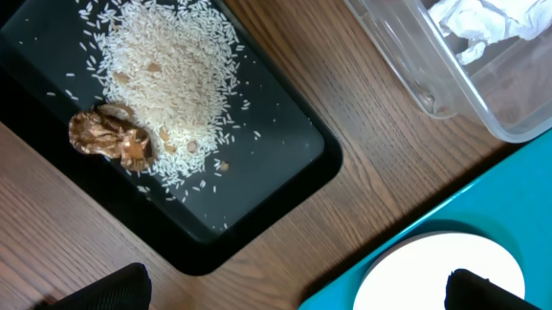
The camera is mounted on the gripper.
Relative to the gripper's fingertips, the pale rice near (169, 76) is positioned 10.9 cm to the left, 3.0 cm up and 19.8 cm forward.
Relative to the jaws, the side-to-side position of the shallow black rectangular tray near (278, 162) is 2.0 cm to the left.
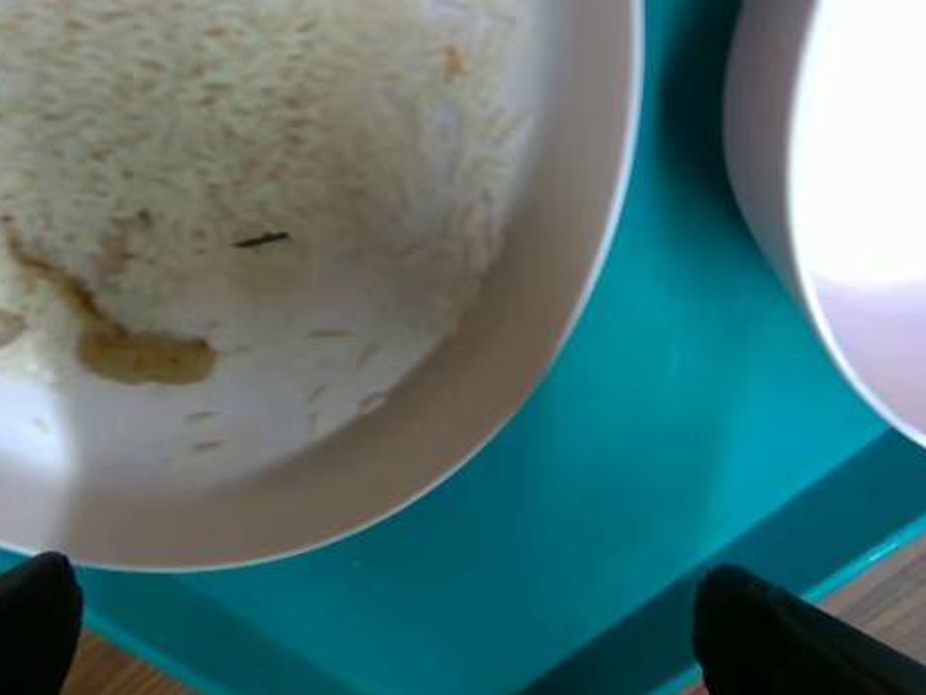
Relative to the gripper's fingertips, the large plate near (413, 385) is positioned 0.6 cm to the right, 0.4 cm up and 5.7 cm forward.
Relative to the jaws, the side-to-side position of the teal tray near (588, 538) is 5.2 cm to the right.
